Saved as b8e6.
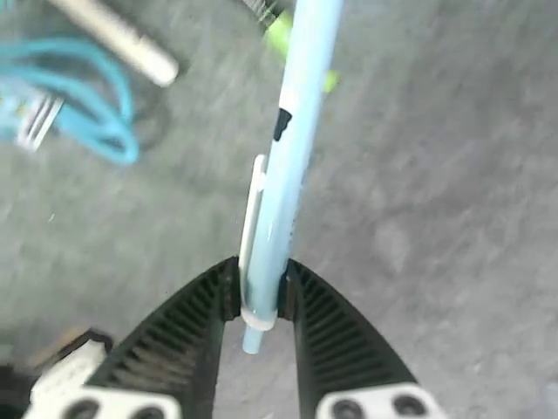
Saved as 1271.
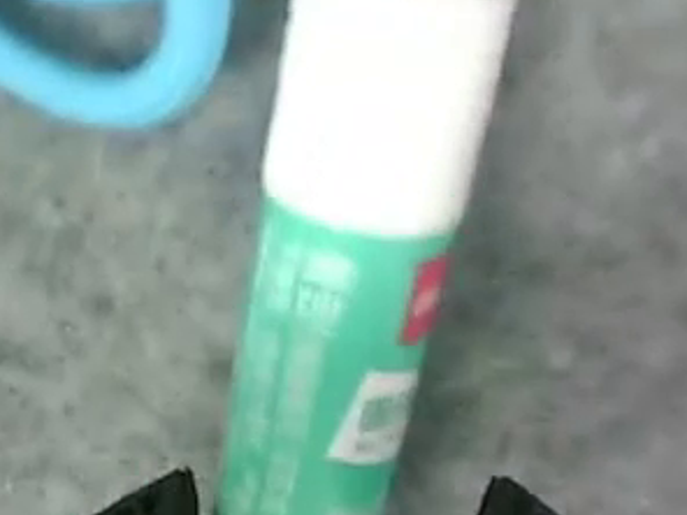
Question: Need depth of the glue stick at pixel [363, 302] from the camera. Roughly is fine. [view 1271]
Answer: 10 cm.

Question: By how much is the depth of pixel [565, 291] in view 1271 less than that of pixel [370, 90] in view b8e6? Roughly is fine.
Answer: 8 cm.

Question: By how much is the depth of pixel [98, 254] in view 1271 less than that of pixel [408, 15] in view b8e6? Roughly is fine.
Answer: 7 cm.

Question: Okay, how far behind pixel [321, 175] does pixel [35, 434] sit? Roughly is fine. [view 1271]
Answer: 3 cm.

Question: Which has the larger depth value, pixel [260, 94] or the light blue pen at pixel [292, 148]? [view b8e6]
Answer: Pixel [260, 94].

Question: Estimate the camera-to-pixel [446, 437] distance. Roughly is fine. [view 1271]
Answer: 13 cm.

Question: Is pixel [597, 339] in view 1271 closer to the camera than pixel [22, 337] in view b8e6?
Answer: Yes.

